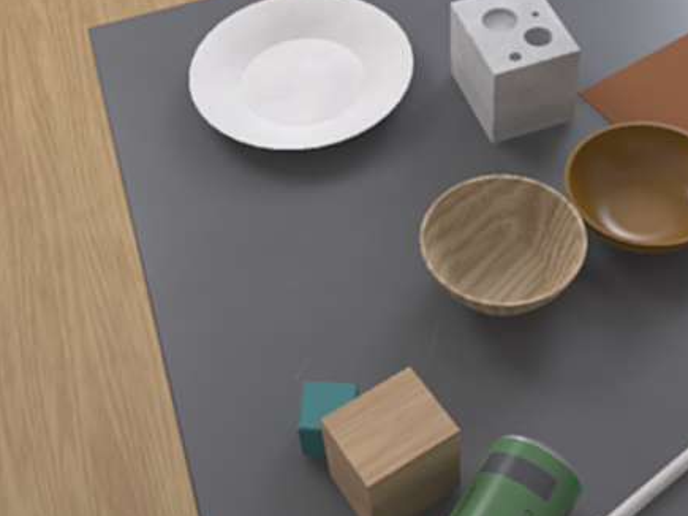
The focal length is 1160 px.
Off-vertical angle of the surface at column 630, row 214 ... 90 deg
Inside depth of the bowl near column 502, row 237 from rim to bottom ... 4.0 cm
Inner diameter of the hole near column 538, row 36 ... 2.0 cm
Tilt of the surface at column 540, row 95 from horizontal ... 90 deg
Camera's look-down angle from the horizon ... 53 deg
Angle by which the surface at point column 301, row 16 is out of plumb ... 66 deg
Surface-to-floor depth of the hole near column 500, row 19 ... 0.6 cm
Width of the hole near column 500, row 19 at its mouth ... 2.5 cm
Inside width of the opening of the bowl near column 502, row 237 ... 9.8 cm
